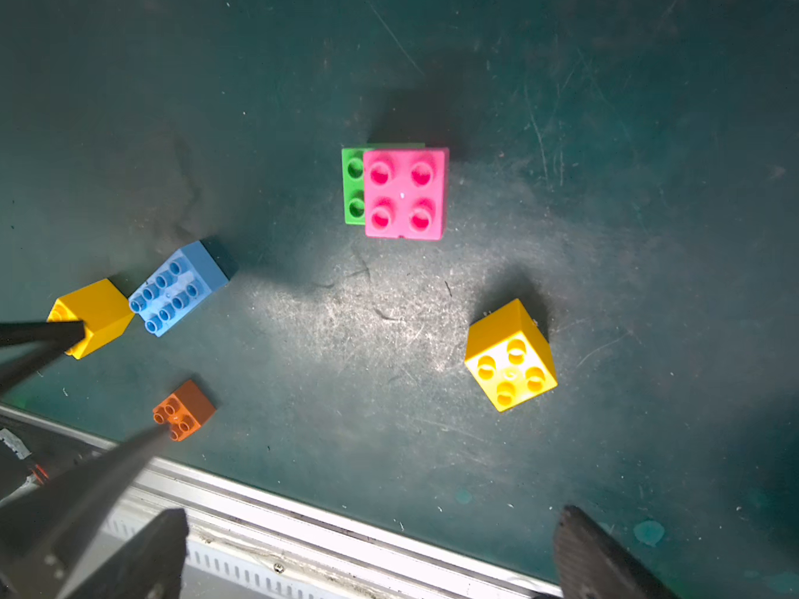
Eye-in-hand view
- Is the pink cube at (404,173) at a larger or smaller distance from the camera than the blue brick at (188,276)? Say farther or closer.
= closer
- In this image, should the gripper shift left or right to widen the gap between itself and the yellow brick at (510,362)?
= left
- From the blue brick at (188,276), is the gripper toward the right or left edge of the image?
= right
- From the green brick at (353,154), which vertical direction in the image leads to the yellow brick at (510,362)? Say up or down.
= down
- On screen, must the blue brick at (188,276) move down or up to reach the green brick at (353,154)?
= up
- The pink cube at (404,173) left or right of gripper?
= right
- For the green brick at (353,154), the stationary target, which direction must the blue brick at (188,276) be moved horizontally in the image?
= right
